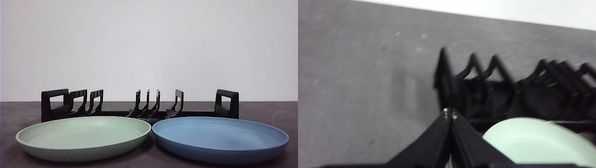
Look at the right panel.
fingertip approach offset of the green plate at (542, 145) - 0.19 m
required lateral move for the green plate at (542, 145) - Right
